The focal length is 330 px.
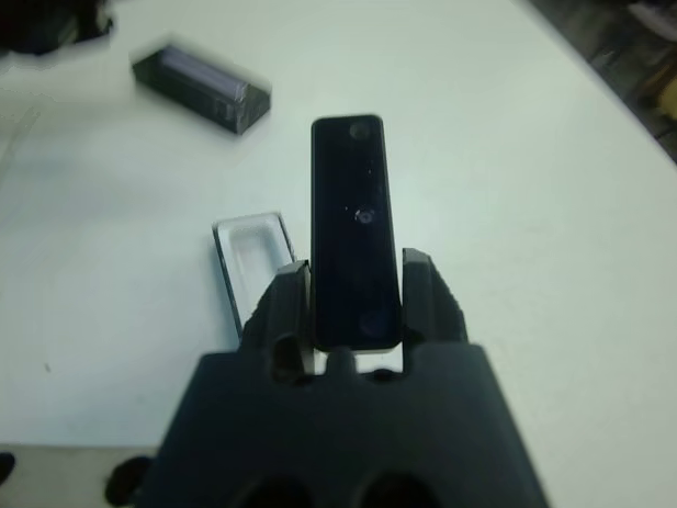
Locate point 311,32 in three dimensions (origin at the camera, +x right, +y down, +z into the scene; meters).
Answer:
(-0.033, -0.271, 0.417)

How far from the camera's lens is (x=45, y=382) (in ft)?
0.608

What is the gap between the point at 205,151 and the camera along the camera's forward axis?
0.958 feet

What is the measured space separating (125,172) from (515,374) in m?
0.340

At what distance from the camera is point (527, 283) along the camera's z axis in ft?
0.916

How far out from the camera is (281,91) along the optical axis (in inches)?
13.81

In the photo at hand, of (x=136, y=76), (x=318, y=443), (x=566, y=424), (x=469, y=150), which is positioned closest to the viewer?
(x=318, y=443)

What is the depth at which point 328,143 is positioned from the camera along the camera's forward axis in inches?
4.98

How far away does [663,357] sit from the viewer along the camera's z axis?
0.869 feet

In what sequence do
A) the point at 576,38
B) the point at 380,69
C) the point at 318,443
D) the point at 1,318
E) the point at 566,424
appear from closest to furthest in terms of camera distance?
1. the point at 318,443
2. the point at 1,318
3. the point at 566,424
4. the point at 380,69
5. the point at 576,38

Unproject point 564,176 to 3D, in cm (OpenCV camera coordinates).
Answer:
(25.3, -8.7, 36.0)

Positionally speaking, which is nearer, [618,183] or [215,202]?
[215,202]

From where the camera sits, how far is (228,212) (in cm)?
26.5

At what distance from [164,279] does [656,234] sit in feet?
1.583

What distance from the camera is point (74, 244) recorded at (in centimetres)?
23.0

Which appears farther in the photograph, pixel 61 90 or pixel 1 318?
pixel 61 90

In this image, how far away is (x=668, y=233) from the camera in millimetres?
345

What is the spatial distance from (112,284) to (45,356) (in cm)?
5.4

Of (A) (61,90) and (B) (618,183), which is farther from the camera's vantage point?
(B) (618,183)

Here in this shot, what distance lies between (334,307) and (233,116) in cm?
24.9

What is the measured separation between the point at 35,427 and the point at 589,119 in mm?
626

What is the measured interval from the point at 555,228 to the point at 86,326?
397 millimetres

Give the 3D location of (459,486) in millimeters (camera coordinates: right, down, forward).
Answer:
(16, 31, 40)
